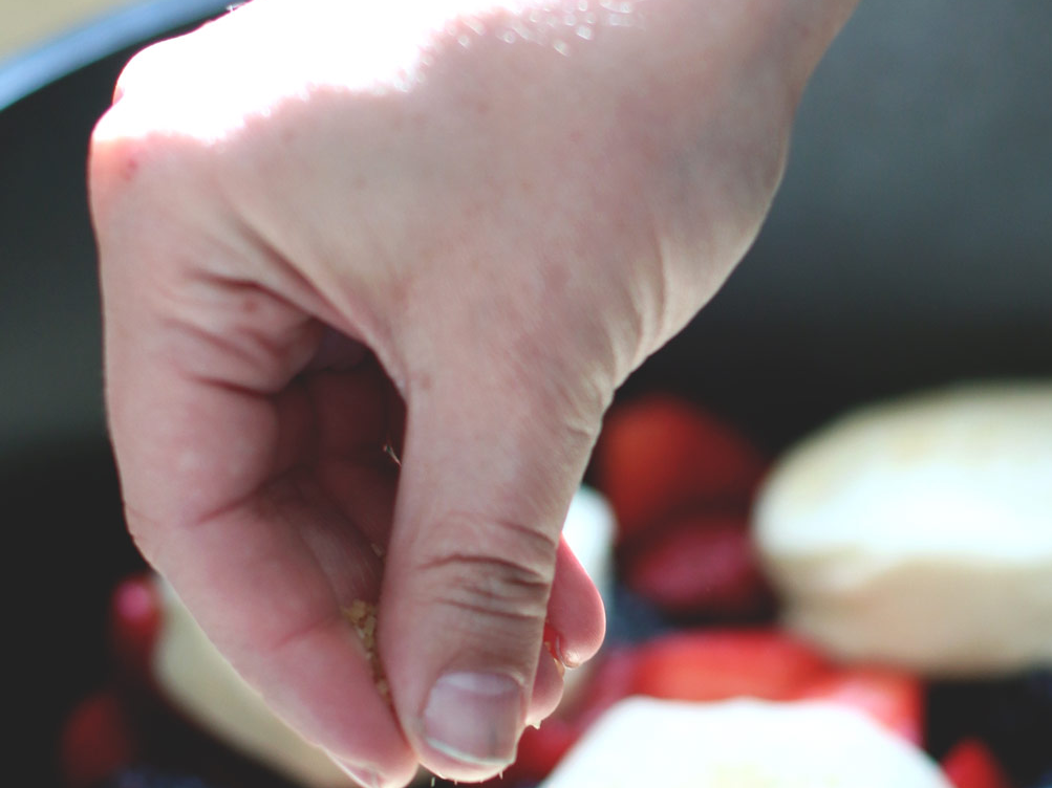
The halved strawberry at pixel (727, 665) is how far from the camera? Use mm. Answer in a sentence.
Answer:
I'd say 384 mm.
